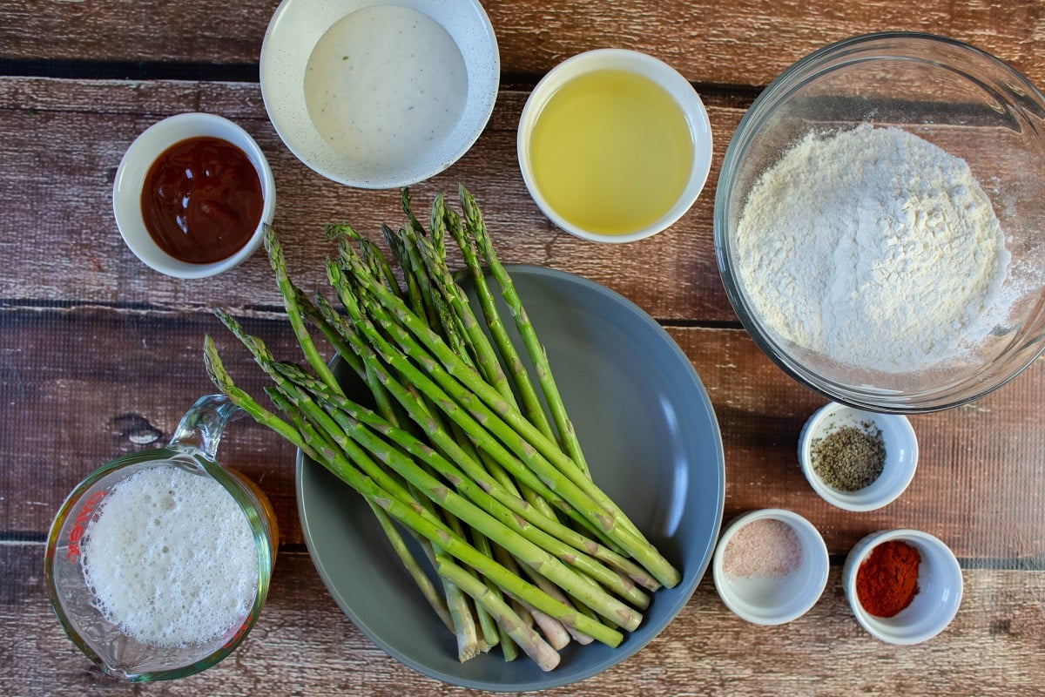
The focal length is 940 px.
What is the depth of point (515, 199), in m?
0.498
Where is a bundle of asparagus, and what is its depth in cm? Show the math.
Location: (455, 442)
Endpoints: (272, 233), (606, 643)
Apparent size = sqrt((606 - 272)^2 + (643 - 233)^2) = 529 px
Physical size ≈ 25.1 cm
Depth = focal length * physical size / apparent size = 940 * 25.1 / 529 = 44.6 cm
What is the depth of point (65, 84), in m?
0.499
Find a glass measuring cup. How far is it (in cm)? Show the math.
Location: (92, 508)
Endpoints: (103, 669), (232, 403)
Apparent size = sqrt((232 - 103)^2 + (669 - 403)^2) = 296 px
Physical size ≈ 13.8 cm
Depth = focal length * physical size / apparent size = 940 * 13.8 / 296 = 43.8 cm
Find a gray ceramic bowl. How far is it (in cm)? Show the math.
Location: (623, 457)
Endpoints: (369, 637), (695, 373)
Apparent size = sqrt((695 - 369)^2 + (637 - 373)^2) = 419 px
Physical size ≈ 21.2 cm
Depth = focal length * physical size / apparent size = 940 * 21.2 / 419 = 47.6 cm
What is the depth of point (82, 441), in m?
0.499
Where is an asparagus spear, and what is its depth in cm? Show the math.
Location: (399, 506)
Endpoints: (208, 371), (618, 644)
Apparent size = sqrt((618 - 208)^2 + (644 - 371)^2) = 493 px
Physical size ≈ 22.9 cm
Depth = focal length * physical size / apparent size = 940 * 22.9 / 493 = 43.7 cm
